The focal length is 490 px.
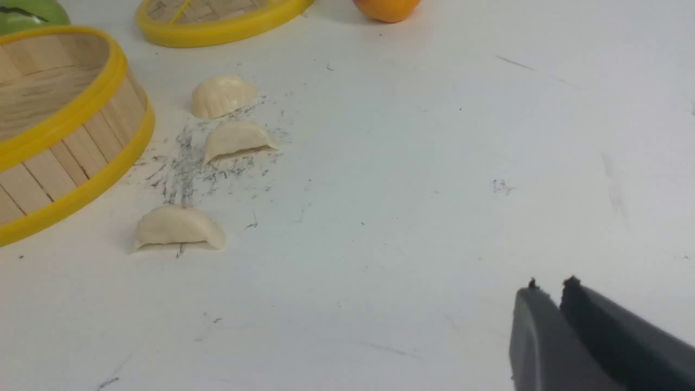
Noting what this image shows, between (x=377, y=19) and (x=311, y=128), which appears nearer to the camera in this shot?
(x=311, y=128)

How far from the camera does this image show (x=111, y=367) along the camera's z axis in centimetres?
25.8

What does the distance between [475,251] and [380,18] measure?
308mm

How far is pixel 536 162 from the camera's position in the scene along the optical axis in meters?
0.319

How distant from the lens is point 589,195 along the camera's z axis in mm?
291

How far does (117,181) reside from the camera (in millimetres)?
378

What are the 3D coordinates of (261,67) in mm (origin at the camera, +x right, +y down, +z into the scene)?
(-93, -133, 477)

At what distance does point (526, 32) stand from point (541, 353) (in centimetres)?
41.8

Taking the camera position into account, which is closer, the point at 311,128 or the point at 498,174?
the point at 498,174

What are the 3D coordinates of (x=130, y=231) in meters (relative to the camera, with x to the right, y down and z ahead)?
(-0.154, 0.018, 0.334)

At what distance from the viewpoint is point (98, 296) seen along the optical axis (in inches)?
11.65

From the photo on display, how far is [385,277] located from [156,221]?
0.478ft

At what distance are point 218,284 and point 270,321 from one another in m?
0.045

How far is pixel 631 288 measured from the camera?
0.798 ft

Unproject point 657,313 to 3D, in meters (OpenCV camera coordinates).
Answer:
(0.140, 0.051, 0.232)

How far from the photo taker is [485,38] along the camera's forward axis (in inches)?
17.62

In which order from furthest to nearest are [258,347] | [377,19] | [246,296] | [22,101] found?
[377,19] → [22,101] → [246,296] → [258,347]

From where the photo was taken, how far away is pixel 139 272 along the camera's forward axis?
305 mm

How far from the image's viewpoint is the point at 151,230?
0.306m

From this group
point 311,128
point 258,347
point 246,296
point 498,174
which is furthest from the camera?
point 311,128

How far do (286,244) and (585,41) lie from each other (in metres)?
0.309

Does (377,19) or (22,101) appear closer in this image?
(22,101)

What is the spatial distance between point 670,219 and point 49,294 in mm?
364
